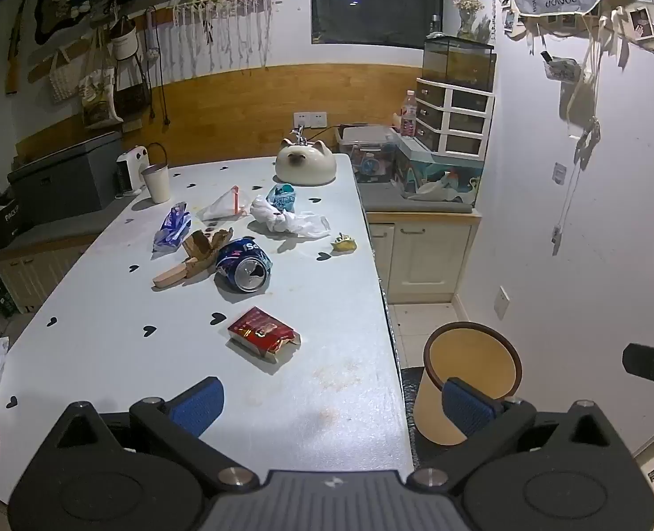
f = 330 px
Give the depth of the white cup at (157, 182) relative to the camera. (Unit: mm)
825 millimeters
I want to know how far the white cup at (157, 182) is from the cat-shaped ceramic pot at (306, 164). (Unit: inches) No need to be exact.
16 inches
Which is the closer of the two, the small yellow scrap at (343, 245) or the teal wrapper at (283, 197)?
The small yellow scrap
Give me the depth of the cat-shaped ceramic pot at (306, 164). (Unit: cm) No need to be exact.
86 centimeters
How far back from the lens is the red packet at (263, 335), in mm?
409 millimeters
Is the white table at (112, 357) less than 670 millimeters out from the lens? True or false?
True
